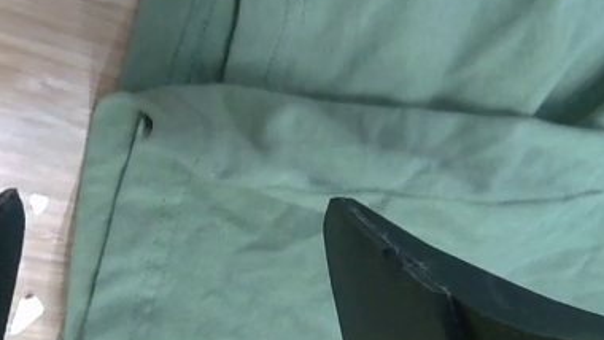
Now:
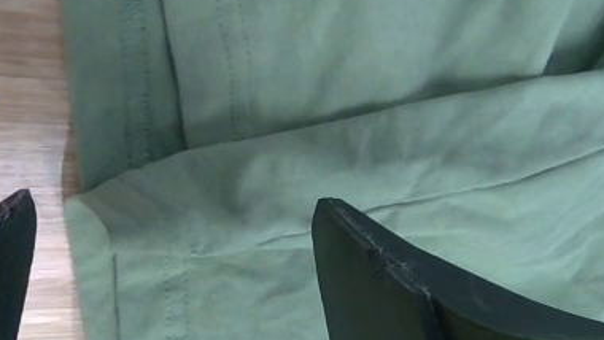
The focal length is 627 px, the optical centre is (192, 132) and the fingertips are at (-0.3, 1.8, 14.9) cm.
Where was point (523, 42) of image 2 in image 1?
[527, 82]
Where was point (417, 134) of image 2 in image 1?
[421, 136]
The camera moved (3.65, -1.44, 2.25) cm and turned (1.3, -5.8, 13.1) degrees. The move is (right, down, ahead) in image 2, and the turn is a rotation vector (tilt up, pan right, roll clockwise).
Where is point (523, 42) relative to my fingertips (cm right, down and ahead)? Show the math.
Match in image 1: (527, 82)
Lens distortion: small
Corrected for the turn = (527, 82) rotated by (-1.3, 5.8, -13.1) degrees = (592, 7)
Shift in x = 592 − 523 = 69 px
Pixels from centre = 592 − 192 = 400 px
Depth = (focal length × move right − pixels from centre × move ahead) / shift = (627 × 3.65 − 400 × 2.25) / 69 = (2288.55 − 900) / 69 = 1388.55 / 69 = 20.1 cm
Right of the camera = (x − centre x) × depth / focal length = (523 − 192) × 20.1 / 627 = 10.6 cm
Down from the camera = (y − centre y) × depth / focal length = (42 − 132) × 20.1 / 627 = -2.9 cm
From the fingertips = (right, down, depth) − fingertips = (10.6, -2.9, 20.1) − (-0.3, 1.8, 14.9) = (10.9, -4.7, 5.2) cm
If I closed now, would that point be between the fingertips? no
